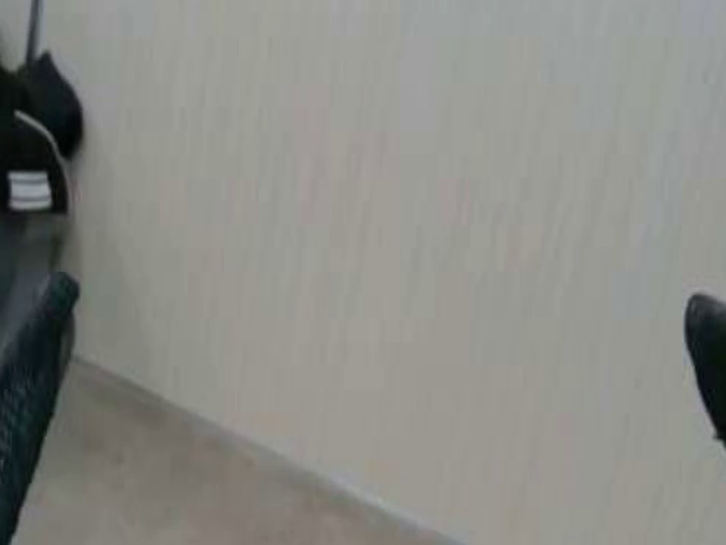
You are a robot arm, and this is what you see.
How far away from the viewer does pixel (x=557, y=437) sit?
Pixel (x=557, y=437) sits 112.8 cm from the camera.

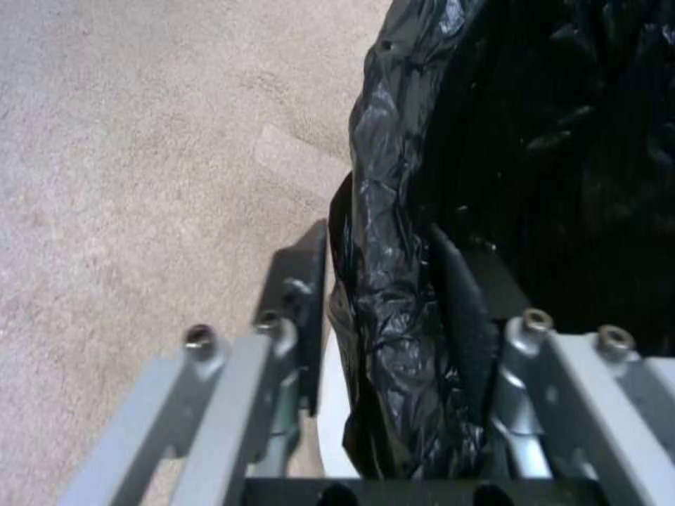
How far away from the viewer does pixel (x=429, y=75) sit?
Pixel (x=429, y=75) sits 11.2 cm from the camera.

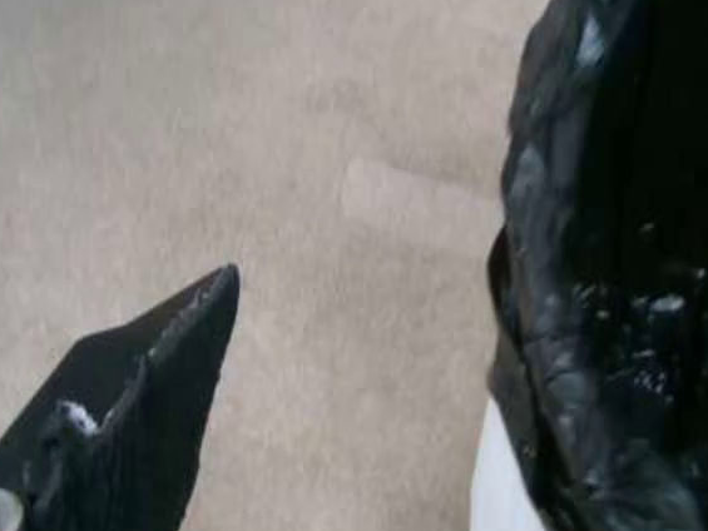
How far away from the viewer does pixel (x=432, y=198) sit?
Pixel (x=432, y=198) sits 47.3 cm from the camera.

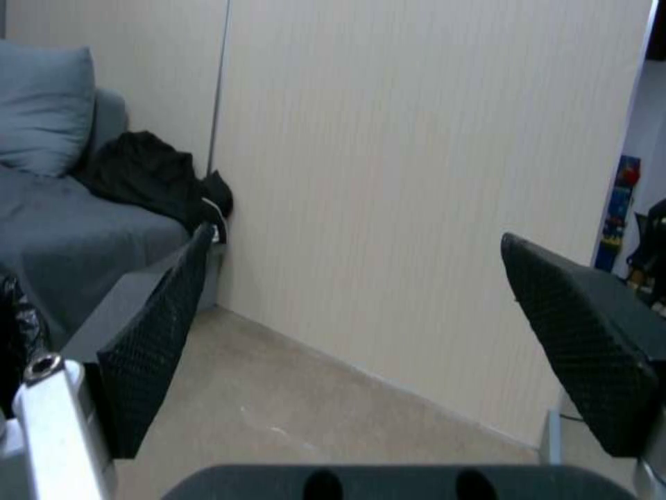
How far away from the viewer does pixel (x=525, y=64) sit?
Pixel (x=525, y=64) sits 97.1 cm from the camera.

